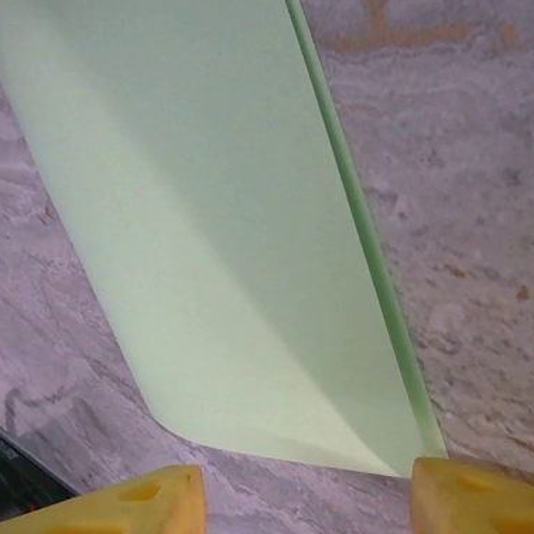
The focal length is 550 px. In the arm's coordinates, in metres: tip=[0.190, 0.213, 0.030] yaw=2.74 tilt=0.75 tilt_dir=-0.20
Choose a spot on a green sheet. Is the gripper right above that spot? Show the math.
Green sheet: pixel (157, 67)
Where the gripper would land: (373, 425)
Offset right in the picture ~ -0.048 m
Offset up in the picture ~ 0.059 m
Picture right, in the arm's axes = (cos(yaw), sin(yaw)) = (cos(2.74), sin(2.74)) = (-0.920, 0.391)
Picture up, in the arm's axes = (-sin(yaw), cos(yaw)) = (-0.391, -0.920)
Move = offset right * picture right + offset up * picture up = -0.048 * (-0.920, 0.391) + 0.059 * (-0.391, -0.920) = (0.021, -0.073) m
Target = tip + move = (0.190, 0.213) + (0.021, -0.073) = (0.211, 0.140) m
Distance to move = sqrt(0.021**2 + (-0.073)**2) = 0.076 m
Lined up (within 0.02 m)? 0.076 >= 0.02, so no
